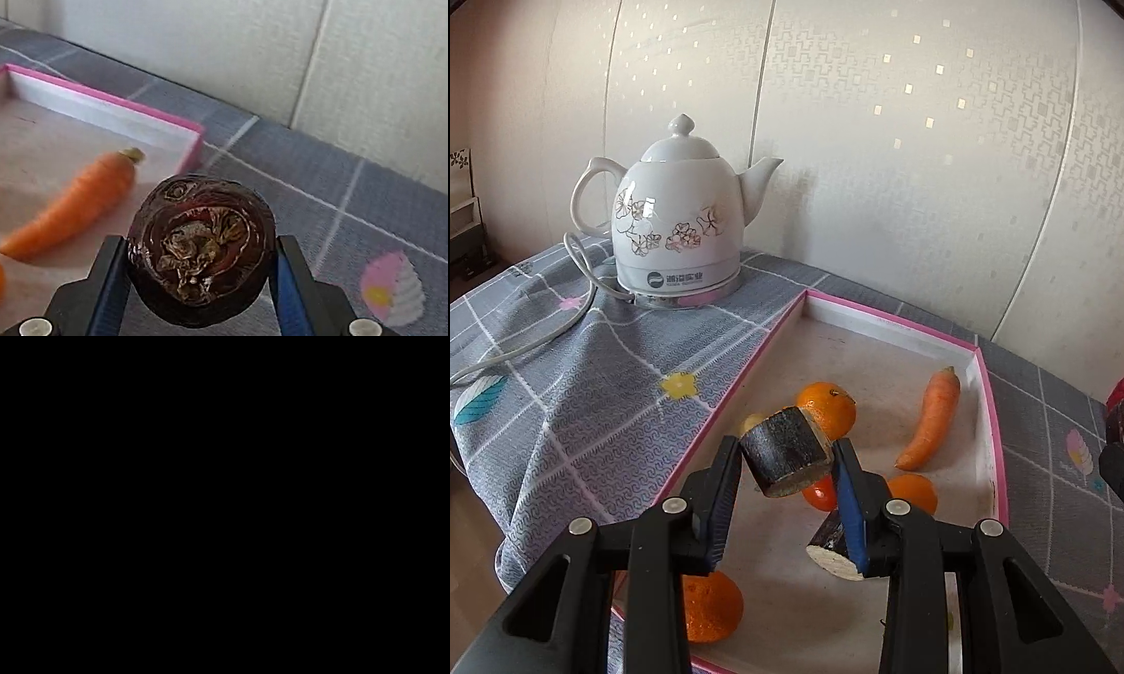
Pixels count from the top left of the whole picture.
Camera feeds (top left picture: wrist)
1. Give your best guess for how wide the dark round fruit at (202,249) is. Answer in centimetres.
3.9 centimetres
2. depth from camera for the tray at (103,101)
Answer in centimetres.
33.0 centimetres
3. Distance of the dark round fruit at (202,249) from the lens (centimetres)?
10.6 centimetres
